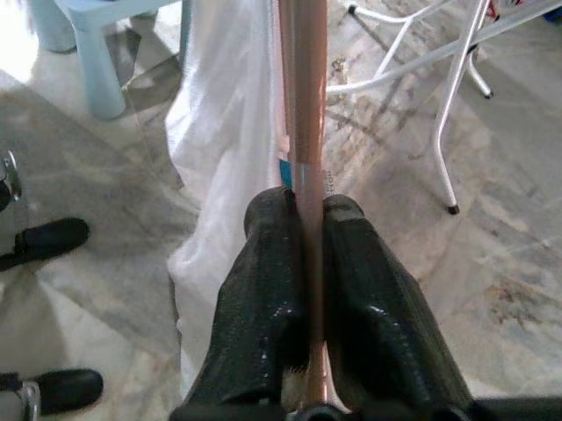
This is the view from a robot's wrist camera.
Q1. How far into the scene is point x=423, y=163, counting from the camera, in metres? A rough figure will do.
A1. 1.08 m

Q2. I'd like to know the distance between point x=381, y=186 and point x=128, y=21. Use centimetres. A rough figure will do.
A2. 84 cm

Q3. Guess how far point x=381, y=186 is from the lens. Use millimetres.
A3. 999 mm

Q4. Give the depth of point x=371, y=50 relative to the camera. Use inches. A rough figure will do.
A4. 47 in

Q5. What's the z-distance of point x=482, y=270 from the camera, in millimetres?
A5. 983 mm

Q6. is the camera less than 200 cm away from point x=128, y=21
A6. yes

